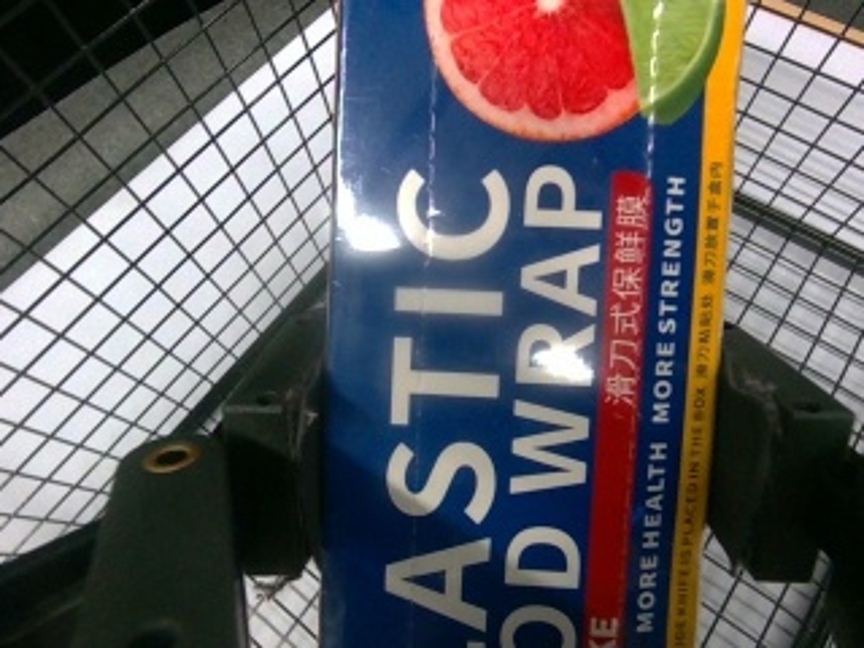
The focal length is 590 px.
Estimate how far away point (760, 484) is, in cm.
6.3
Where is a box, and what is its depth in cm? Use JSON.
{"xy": [533, 163], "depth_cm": 6.8}
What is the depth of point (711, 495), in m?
0.07
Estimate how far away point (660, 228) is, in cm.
6.8
